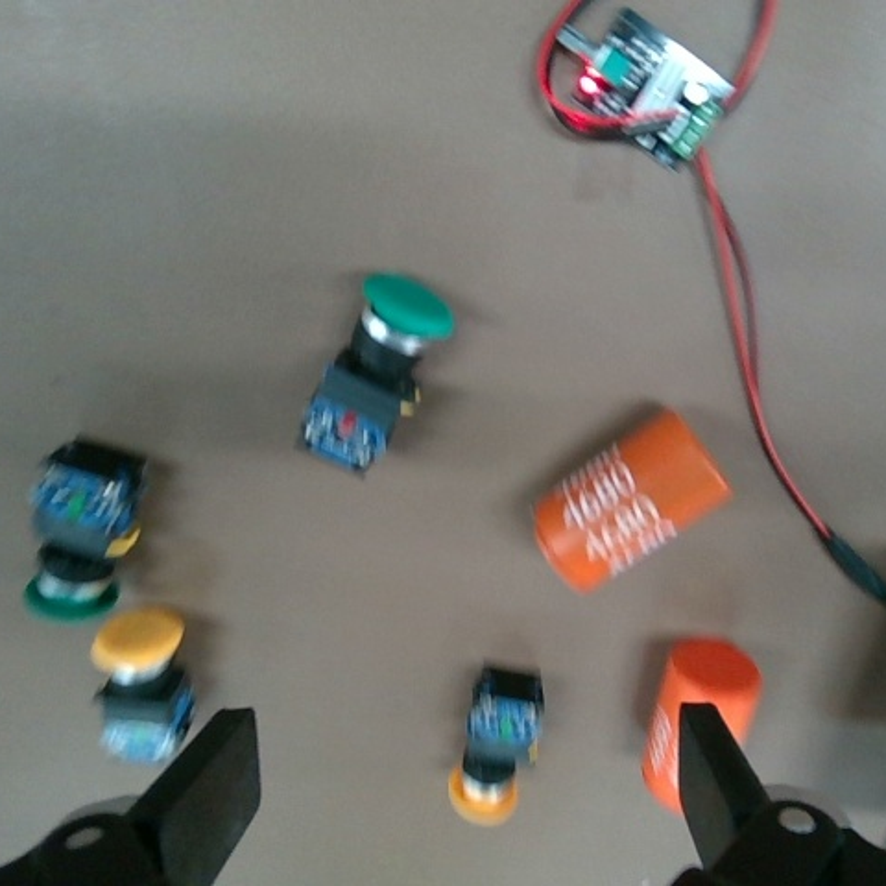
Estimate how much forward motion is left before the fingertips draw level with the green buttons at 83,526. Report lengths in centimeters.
Around 14.9 centimeters forward.
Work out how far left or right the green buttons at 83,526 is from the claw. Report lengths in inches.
About 7.1 inches to the left.
